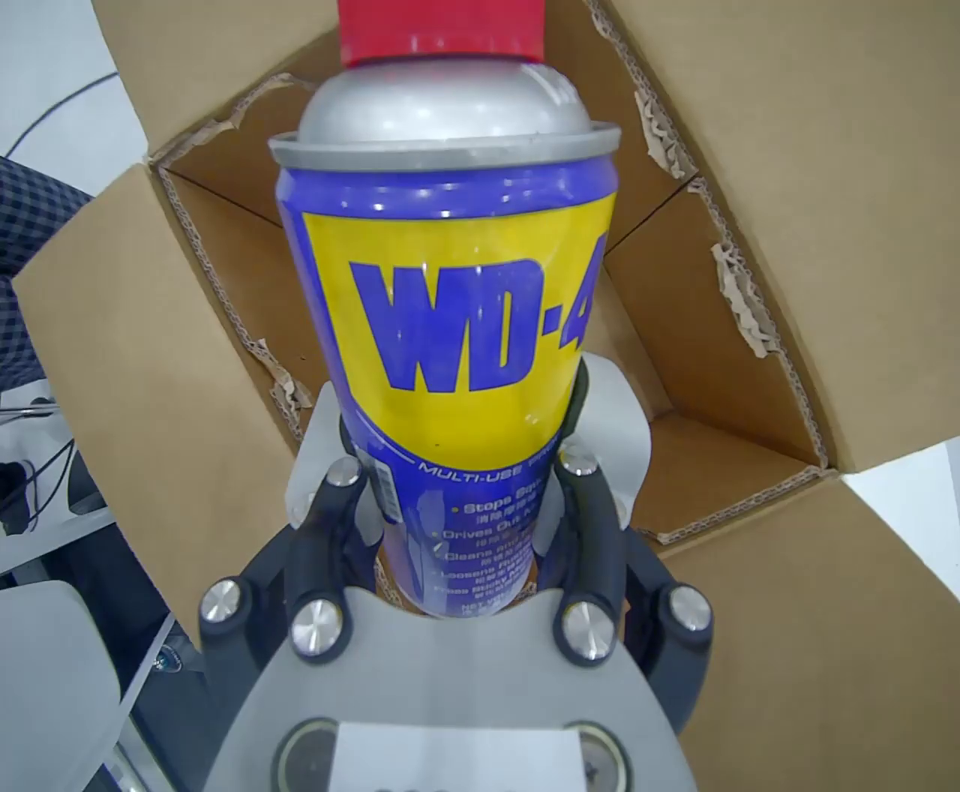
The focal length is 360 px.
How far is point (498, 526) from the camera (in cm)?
9.6
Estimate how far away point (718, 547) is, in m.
0.160
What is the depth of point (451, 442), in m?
0.077
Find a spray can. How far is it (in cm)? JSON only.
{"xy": [448, 182], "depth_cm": 5.1}
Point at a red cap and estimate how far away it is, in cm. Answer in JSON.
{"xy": [375, 28], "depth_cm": 5.4}
